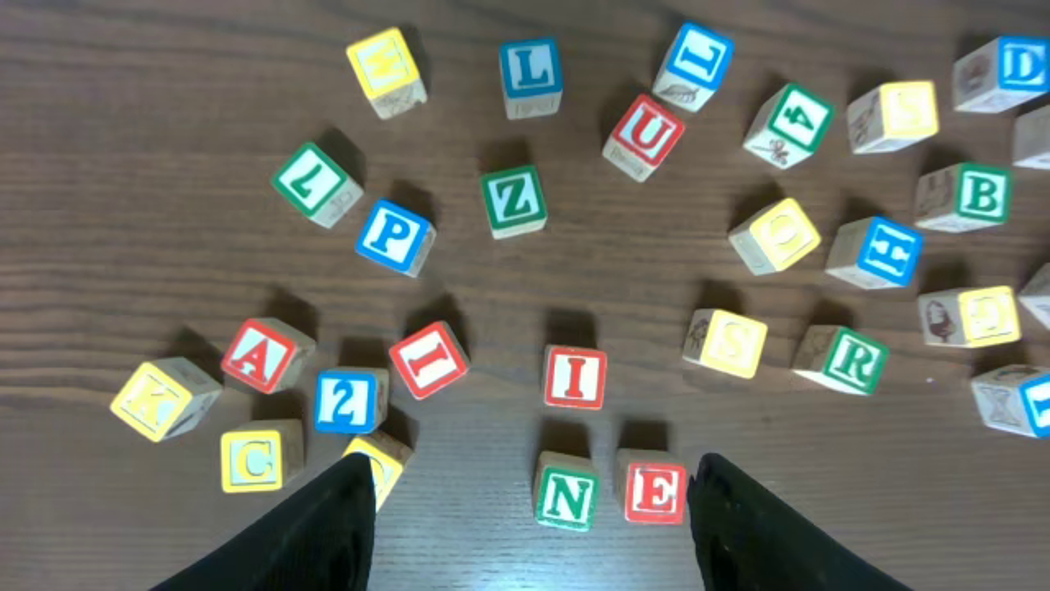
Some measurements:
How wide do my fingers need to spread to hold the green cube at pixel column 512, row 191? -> About 0.030 m across.
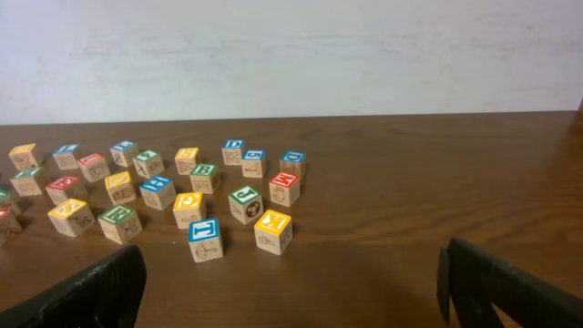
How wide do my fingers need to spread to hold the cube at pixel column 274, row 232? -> About 0.041 m across.
